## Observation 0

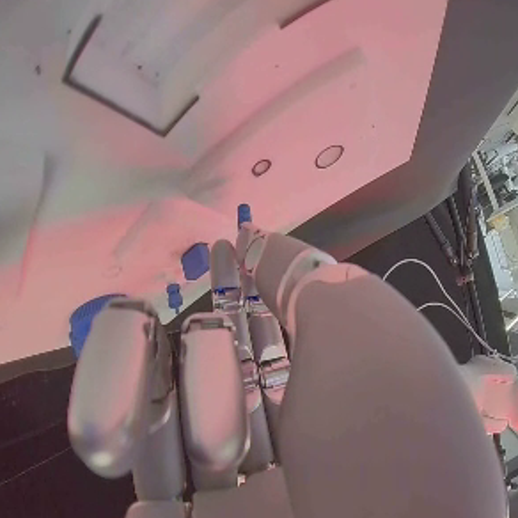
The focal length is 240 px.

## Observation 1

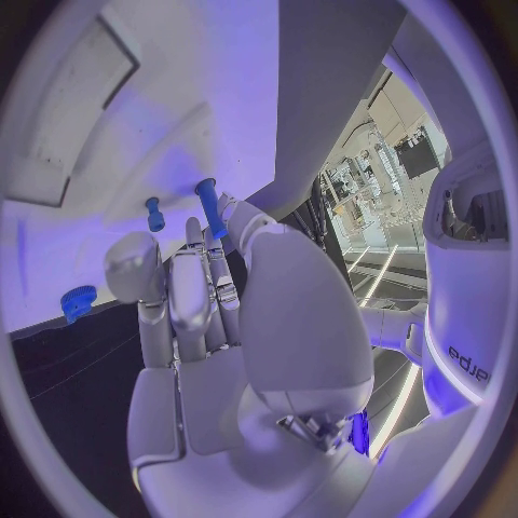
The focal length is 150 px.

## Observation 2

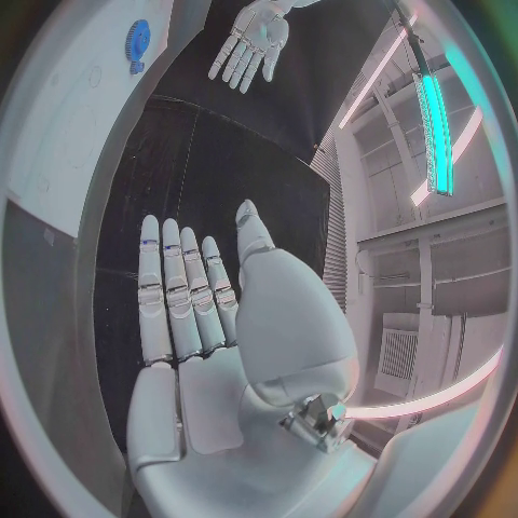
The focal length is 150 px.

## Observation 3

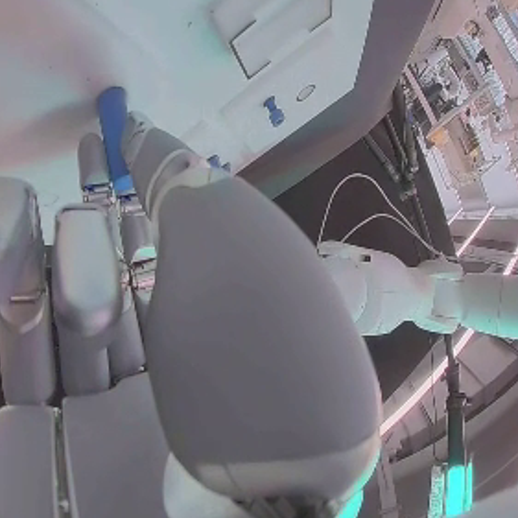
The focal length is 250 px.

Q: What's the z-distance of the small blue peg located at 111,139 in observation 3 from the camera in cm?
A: 10.0
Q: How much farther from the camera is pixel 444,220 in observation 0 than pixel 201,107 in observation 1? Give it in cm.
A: 50.1
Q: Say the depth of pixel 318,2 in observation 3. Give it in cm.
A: 11.4
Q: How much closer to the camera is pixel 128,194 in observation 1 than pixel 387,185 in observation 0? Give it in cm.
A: 19.3
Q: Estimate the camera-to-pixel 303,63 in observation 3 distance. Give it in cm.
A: 19.0
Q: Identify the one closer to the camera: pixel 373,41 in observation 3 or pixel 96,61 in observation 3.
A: pixel 96,61 in observation 3
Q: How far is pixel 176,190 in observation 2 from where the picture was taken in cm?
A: 63.7
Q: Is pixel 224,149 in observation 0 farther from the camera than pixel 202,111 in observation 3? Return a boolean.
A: False
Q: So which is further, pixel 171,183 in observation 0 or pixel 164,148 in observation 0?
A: pixel 171,183 in observation 0
